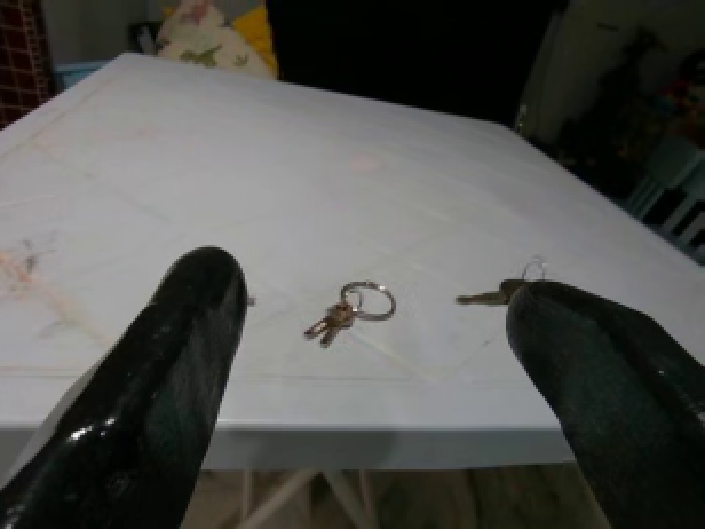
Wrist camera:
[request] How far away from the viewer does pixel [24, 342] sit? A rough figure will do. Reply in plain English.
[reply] Measured from the camera, pixel [24, 342] is 10 inches away.
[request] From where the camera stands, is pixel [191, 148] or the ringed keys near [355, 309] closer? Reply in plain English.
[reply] Looking at pixel [191, 148] and the ringed keys near [355, 309], what sits nearer the lens is the ringed keys near [355, 309].
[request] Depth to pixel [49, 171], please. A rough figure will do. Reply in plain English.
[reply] Seen from the camera, pixel [49, 171] lies at a depth of 16 inches.
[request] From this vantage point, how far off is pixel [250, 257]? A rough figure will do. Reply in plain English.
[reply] The distance from the camera to pixel [250, 257] is 14 inches.
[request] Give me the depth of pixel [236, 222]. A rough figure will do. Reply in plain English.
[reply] Pixel [236, 222] has a depth from the camera of 15 inches.
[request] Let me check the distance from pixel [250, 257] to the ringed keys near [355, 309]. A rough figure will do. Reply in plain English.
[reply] In the real scene, pixel [250, 257] and the ringed keys near [355, 309] are separated by 4 inches, point to point.
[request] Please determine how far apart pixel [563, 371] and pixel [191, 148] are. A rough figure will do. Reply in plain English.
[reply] The segment joining pixel [563, 371] and pixel [191, 148] has a length of 20 inches.
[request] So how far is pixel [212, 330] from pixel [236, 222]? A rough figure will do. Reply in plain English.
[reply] Pixel [212, 330] and pixel [236, 222] are 13 inches apart.
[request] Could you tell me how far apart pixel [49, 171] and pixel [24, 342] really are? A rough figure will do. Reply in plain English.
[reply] A straight line from pixel [49, 171] to pixel [24, 342] would be 9 inches long.
